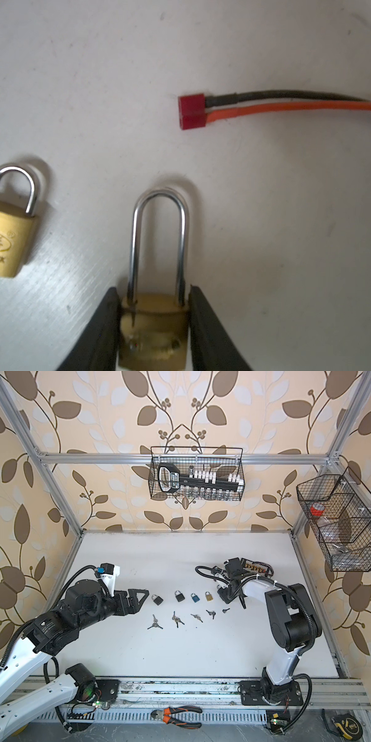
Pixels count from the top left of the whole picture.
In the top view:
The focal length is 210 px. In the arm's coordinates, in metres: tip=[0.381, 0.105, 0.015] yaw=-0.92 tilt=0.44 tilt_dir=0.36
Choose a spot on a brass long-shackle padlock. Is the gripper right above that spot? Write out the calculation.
Brass long-shackle padlock: pixel (154, 324)
Spot straight below the gripper: (152, 298)
Error right in the picture ≈ -0.001 m
Error up in the picture ≈ -0.003 m
Picture right, in the arm's axes = (cos(yaw), sin(yaw)) = (cos(-0.92), sin(-0.92)) = (0.606, -0.796)
Picture up, in the arm's axes = (-sin(yaw), cos(yaw)) = (0.796, 0.606)
Move = error right * picture right + error up * picture up = -0.001 * (0.606, -0.796) + (-0.003) * (0.796, 0.606) = (-0.003, -0.001) m
Goal = tip + move = (0.381, 0.105) + (-0.003, -0.001) = (0.378, 0.104) m
Length of the move = sqrt((-0.003)^2 + (-0.001)^2) = 0.003 m
Lined up (within 0.02 m)? 0.003 < 0.02, so yes
